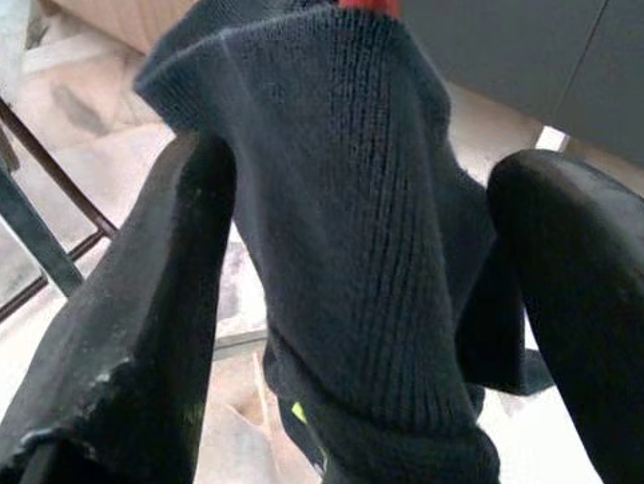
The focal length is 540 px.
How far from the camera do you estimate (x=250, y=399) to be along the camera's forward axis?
0.79m

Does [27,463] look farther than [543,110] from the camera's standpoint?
No

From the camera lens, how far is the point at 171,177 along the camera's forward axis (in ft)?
0.26

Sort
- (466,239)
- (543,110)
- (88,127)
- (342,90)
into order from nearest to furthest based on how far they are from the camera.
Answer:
(342,90) < (466,239) < (543,110) < (88,127)

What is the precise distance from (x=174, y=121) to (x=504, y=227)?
7.2cm

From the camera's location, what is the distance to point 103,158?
3.374ft

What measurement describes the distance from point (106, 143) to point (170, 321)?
1.09 meters

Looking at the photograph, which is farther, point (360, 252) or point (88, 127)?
point (88, 127)

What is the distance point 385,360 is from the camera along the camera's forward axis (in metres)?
0.08

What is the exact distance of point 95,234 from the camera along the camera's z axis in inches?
31.55

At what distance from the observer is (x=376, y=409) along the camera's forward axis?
0.260 feet

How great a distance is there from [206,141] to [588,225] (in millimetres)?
59

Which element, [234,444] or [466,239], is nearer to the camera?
[466,239]

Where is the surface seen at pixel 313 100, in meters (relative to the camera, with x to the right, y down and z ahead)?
(-0.001, -0.021, 0.078)

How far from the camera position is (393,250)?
77 millimetres

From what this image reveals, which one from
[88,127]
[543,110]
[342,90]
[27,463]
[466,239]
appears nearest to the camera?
[27,463]

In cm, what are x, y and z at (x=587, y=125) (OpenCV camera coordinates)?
(34.5, -15.3, 71.2)

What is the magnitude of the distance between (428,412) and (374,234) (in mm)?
26

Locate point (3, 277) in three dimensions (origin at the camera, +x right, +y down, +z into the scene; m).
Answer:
(-0.561, 0.063, 0.906)

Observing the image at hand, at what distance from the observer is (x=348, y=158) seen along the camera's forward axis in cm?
7.7

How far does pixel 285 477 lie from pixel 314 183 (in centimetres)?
73.1

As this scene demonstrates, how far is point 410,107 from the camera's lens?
0.257 feet
